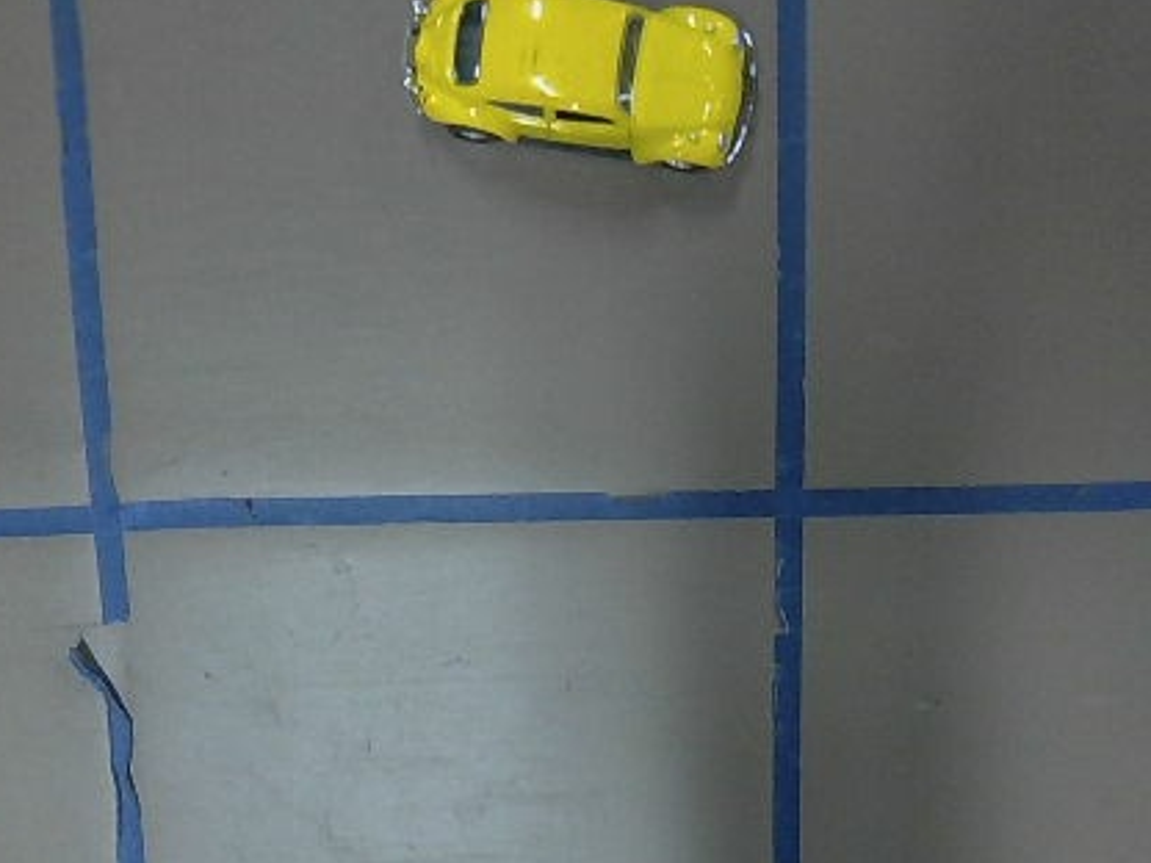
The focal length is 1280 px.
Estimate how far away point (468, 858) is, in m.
0.478
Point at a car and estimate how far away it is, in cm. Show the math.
Location: (510, 62)
Opposite edges: (408, 47), (753, 96)
Apparent size = √((753 - 408)² + (96 - 47)²) = 348 px
Actual size ≈ 11.4 cm
Depth = focal length · actual size / apparent size = 1280 · 11.4 / 348 = 41.9 cm
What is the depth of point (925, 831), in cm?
47.5
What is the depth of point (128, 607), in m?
0.464
